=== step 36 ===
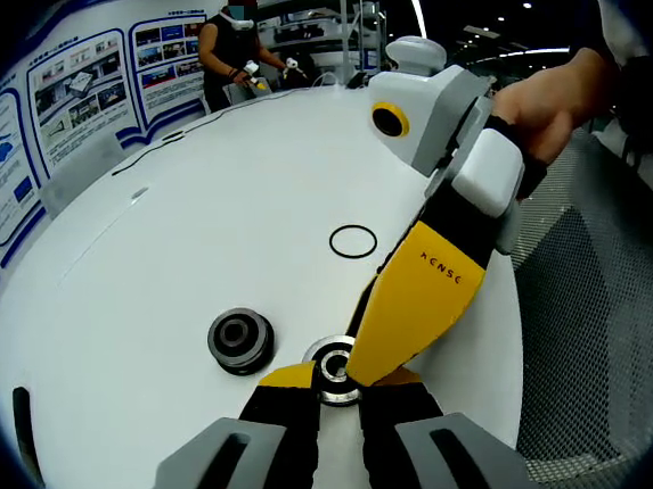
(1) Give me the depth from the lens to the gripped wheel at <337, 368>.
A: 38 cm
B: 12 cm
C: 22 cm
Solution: B
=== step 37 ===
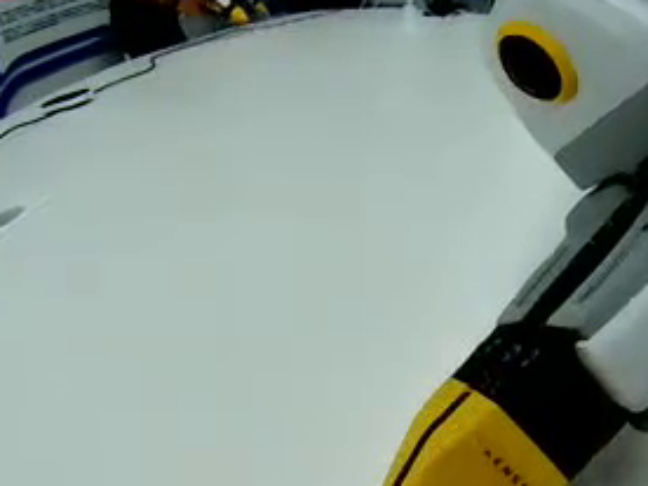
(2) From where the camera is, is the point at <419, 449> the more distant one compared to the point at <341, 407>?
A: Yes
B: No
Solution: B
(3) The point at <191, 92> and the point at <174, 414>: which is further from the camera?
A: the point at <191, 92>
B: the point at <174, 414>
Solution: A
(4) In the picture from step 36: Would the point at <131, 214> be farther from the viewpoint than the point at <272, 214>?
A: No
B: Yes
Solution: B
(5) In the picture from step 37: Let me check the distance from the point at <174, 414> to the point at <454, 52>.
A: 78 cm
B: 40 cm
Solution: A
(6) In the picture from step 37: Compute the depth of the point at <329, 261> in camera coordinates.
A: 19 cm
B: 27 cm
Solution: B
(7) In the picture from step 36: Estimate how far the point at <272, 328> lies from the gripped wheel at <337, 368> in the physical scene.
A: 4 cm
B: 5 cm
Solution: B
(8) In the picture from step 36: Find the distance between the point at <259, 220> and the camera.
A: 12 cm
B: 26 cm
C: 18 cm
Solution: B
